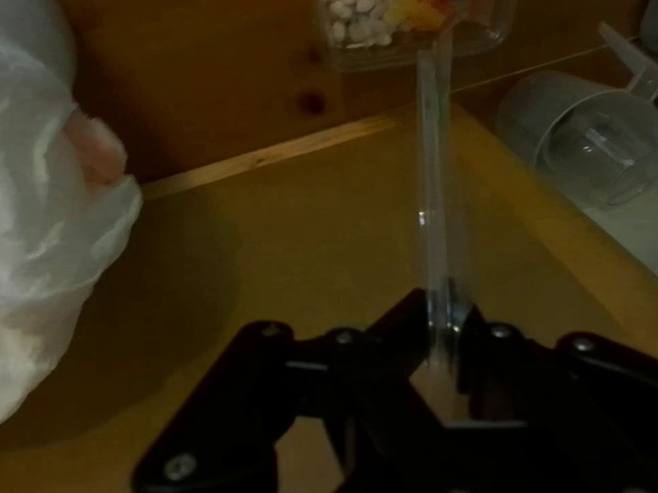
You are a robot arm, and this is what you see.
range to the point at (225, 125) (mm) = 521
distance from camera to the point at (490, 235) (mm) = 335
the point at (319, 122) farther than the point at (189, 471) by (mm) = 453
how much farther the point at (230, 124) is than the point at (61, 426) (mm) = 227
measured distance the point at (61, 426) to the point at (352, 107) (mm) = 392
spatial distance the point at (490, 235) to the point at (225, 125) (mm) = 307
camera range to the point at (352, 107) (mm) = 534
